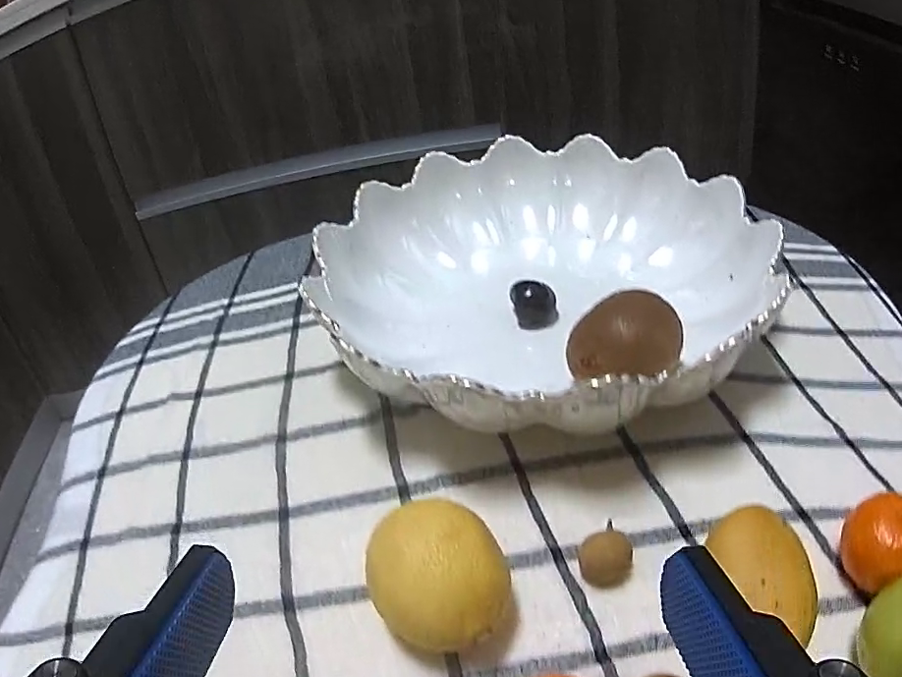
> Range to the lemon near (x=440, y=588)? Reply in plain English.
It's 20.4 cm away.
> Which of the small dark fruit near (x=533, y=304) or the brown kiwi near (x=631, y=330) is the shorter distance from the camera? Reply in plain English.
Looks like the brown kiwi.
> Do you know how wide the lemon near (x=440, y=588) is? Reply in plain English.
5.2 cm or so.
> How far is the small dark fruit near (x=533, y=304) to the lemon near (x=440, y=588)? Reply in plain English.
I get 20.4 cm.
